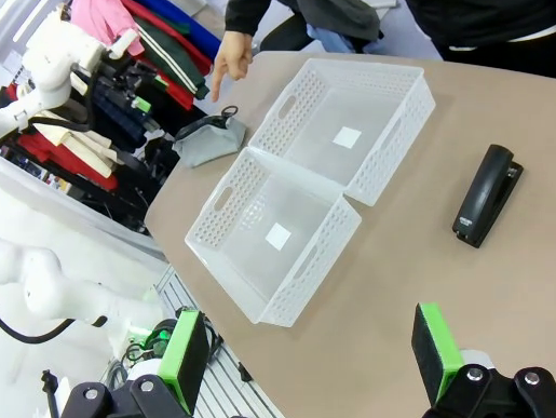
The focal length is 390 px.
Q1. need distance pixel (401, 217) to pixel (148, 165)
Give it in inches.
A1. Just about 133.3 inches.

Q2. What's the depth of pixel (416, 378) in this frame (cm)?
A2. Its depth is about 39.9 centimetres.

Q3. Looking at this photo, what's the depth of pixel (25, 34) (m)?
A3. It's 3.800 metres away.

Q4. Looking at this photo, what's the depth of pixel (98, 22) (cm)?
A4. It's 161.1 centimetres away.

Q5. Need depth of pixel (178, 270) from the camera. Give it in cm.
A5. Roughly 83.9 centimetres.

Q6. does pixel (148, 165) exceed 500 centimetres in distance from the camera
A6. no

